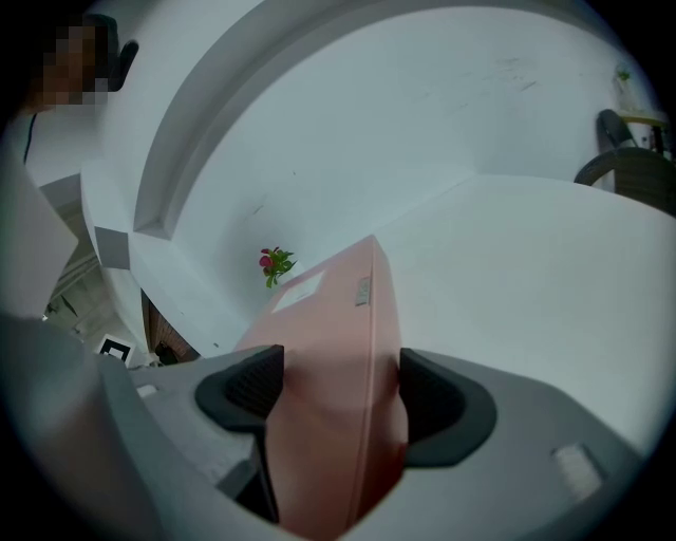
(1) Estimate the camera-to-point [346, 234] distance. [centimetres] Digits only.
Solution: 48.8
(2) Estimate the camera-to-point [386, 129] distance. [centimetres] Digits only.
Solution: 33.3
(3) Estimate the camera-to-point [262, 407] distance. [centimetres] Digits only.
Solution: 6.1
